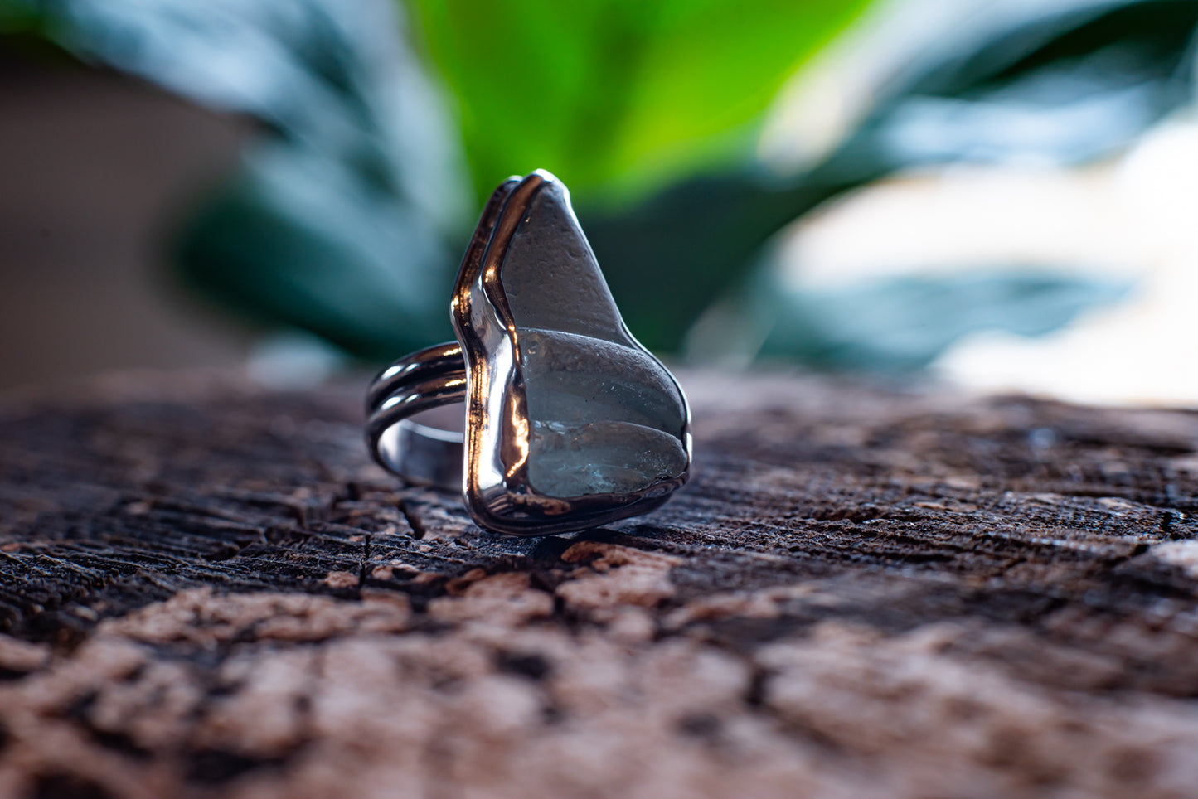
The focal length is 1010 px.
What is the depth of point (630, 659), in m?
0.067
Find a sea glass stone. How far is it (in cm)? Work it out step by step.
Pixel: (584, 365)
Edges: (533, 198), (627, 492)
Size in the image = √((627 - 533)² + (492 - 198)²) = 309 px
Physical size ≈ 2.6 cm
Depth = focal length · physical size / size in the image = 1010 · 2.6 / 309 = 8.5 cm
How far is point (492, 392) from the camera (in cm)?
8.3
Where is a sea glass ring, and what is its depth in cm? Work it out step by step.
Pixel: (535, 382)
Edges: (500, 185), (565, 530)
Size in the image = √((565 - 500)² + (530 - 185)²) = 351 px
Physical size ≈ 3.0 cm
Depth = focal length · physical size / size in the image = 1010 · 3.0 / 351 = 8.6 cm
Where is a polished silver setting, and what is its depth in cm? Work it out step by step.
Pixel: (489, 400)
Edges: (492, 196), (525, 533)
Size in the image = √((525 - 492)² + (533 - 196)²) = 339 px
Physical size ≈ 2.9 cm
Depth = focal length · physical size / size in the image = 1010 · 2.9 / 339 = 8.6 cm
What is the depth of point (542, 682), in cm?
6.5
